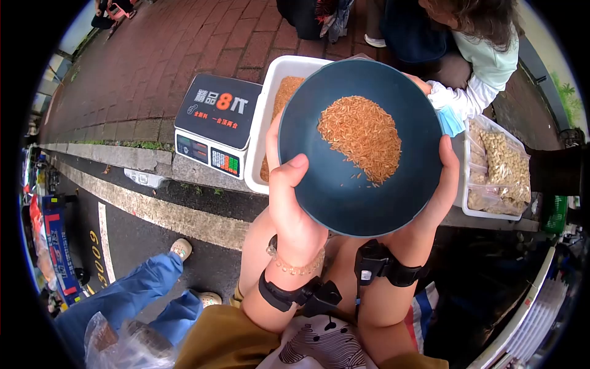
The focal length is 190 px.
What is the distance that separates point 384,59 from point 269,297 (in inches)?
35.36

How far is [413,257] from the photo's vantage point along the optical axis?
184 millimetres

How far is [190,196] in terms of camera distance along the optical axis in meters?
0.814

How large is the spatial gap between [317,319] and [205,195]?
74.5cm

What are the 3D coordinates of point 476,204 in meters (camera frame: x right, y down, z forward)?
(0.631, 0.054, 0.495)

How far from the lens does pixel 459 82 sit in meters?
0.331

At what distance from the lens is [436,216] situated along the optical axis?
146 millimetres

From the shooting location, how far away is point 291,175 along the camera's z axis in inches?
5.05

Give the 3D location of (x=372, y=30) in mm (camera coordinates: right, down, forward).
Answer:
(271, -679, 554)

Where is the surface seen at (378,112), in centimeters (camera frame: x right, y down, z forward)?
(8.0, -8.9, 19.1)

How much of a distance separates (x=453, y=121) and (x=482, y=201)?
37.4 cm

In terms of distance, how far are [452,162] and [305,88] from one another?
0.142m

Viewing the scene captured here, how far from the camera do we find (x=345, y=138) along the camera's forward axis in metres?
0.202

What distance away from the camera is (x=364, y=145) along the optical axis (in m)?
0.201

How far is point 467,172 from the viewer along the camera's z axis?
1.599 feet

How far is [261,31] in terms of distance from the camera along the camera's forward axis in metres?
0.629

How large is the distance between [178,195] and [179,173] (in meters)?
0.220

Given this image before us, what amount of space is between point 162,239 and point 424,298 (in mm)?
1394
